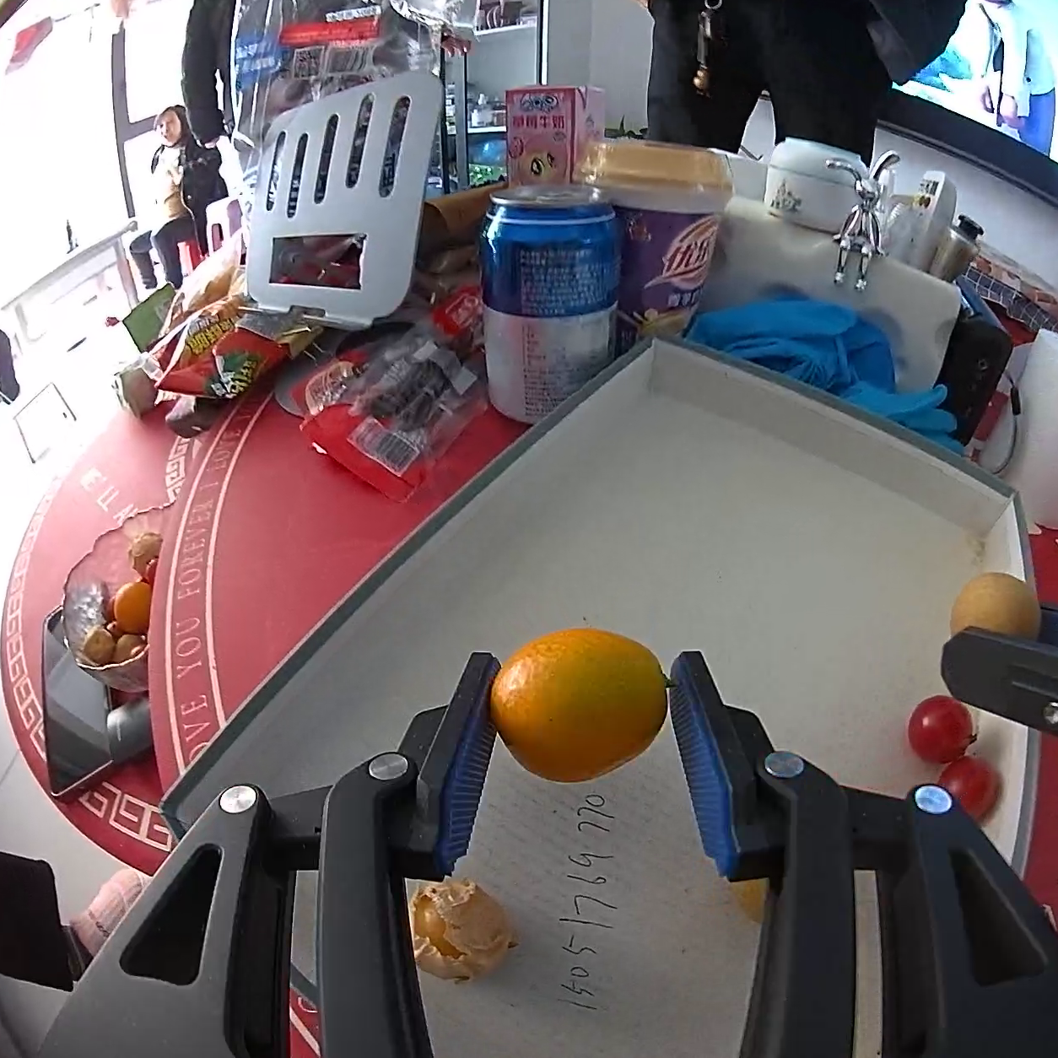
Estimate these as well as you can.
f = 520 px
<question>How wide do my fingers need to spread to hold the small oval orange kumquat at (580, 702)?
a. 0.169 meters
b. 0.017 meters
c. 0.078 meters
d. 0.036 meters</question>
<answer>d. 0.036 meters</answer>
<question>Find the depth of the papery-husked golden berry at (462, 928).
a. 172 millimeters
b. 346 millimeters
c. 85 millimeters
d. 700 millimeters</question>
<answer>c. 85 millimeters</answer>
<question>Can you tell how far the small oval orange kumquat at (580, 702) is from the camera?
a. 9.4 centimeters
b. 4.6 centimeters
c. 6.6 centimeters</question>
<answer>a. 9.4 centimeters</answer>
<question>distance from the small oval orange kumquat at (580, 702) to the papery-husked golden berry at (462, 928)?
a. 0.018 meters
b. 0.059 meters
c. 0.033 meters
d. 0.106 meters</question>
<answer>b. 0.059 meters</answer>
